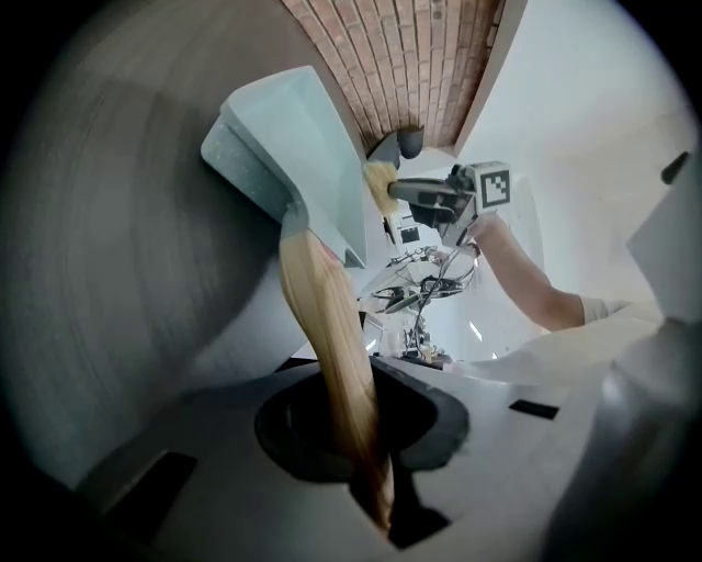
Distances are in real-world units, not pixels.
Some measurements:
How far is point column 409, row 132 located from point column 478, row 149? Answer in a sentence. A straight line from point column 409, row 132 to point column 478, row 149 would be 59.8 centimeters long.
Depth to point column 474, row 213, please. Answer in a sentence. The camera is separated from point column 474, row 213 by 20.5 centimeters.
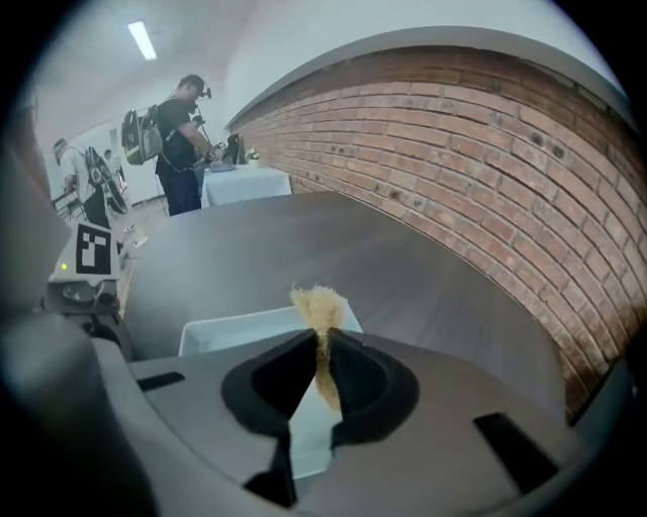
How far is point column 319, row 222 located from point column 226, row 232? Answer in a sentence. A straight line from point column 319, row 222 to point column 226, row 232 would be 25.6 centimeters long.
Depth to point column 226, row 232, please. Answer in a sentence. The camera is separated from point column 226, row 232 by 34.8 centimeters.
